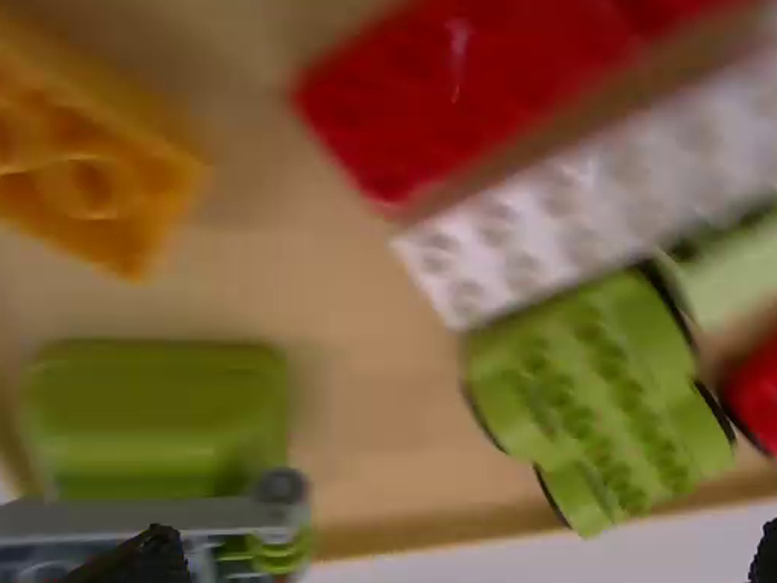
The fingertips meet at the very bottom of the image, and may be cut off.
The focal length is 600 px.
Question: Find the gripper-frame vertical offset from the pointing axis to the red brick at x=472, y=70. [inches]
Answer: Move the gripper 2.7 inches up.

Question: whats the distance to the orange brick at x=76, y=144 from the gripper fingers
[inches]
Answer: roughly 4.1 inches

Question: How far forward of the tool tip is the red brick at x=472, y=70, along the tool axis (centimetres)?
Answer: About 6.1 centimetres along the axis.

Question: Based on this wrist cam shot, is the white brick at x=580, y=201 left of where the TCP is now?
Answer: no

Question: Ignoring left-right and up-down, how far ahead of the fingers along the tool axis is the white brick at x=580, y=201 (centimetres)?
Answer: Roughly 6.8 centimetres.

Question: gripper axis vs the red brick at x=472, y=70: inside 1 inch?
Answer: no

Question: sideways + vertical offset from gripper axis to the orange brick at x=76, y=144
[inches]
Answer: You'd move 2.9 inches left and 2.3 inches up.

